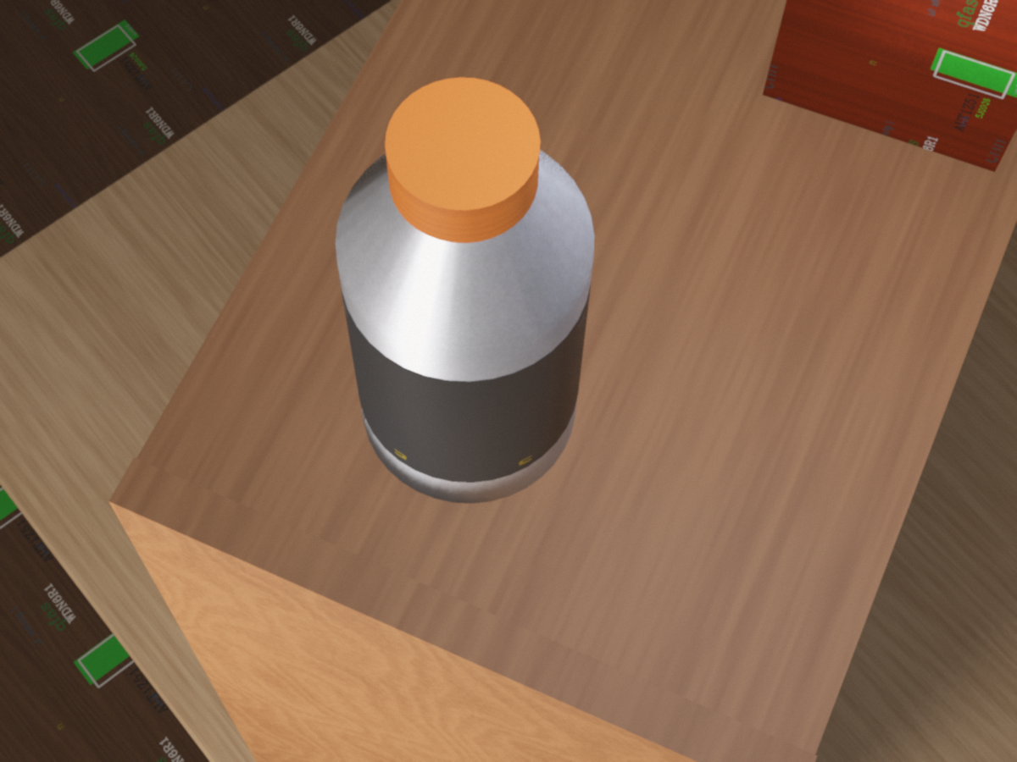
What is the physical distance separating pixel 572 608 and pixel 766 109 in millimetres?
156

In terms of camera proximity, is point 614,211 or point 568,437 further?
point 614,211

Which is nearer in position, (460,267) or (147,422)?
(460,267)

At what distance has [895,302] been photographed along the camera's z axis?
46.8 centimetres

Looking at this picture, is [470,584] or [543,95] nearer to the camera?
[470,584]

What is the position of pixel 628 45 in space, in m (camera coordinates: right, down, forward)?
(0.034, -0.096, 0.501)

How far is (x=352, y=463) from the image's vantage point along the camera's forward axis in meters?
0.448

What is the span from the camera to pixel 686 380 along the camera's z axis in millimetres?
458

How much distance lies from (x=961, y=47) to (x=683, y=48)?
87 millimetres

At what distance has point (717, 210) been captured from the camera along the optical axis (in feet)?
1.573

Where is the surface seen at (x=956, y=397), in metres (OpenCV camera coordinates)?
(0.281, 0.010, 1.103)

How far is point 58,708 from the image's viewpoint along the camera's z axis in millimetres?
1962

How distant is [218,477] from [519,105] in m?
0.150

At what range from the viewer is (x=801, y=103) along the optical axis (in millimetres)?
491

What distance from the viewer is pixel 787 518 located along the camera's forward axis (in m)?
0.443

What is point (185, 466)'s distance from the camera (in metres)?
0.447

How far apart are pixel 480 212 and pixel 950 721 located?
767 millimetres
